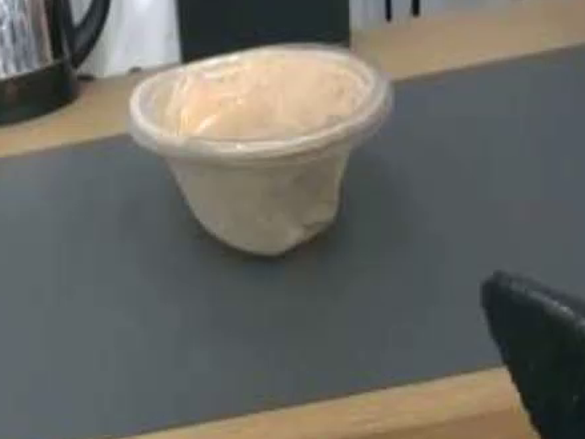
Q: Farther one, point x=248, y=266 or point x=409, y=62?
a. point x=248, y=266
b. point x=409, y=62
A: b
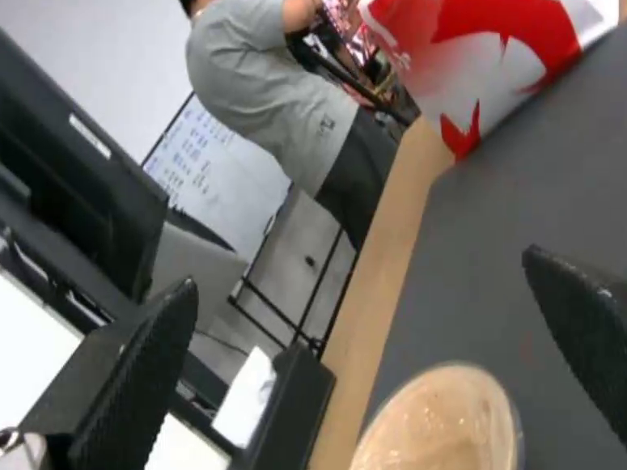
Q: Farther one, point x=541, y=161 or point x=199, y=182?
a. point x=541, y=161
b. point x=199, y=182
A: b
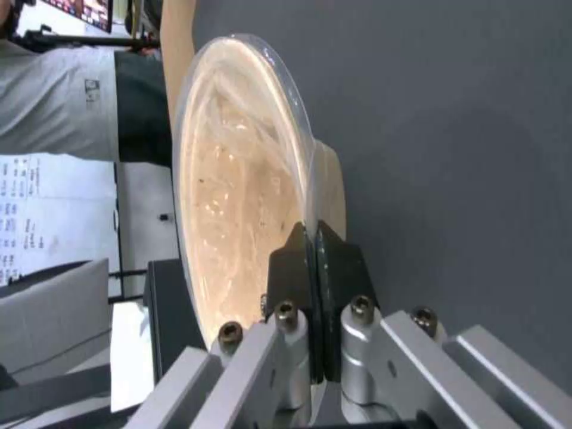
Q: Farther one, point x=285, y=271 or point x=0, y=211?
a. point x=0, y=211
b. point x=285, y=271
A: a
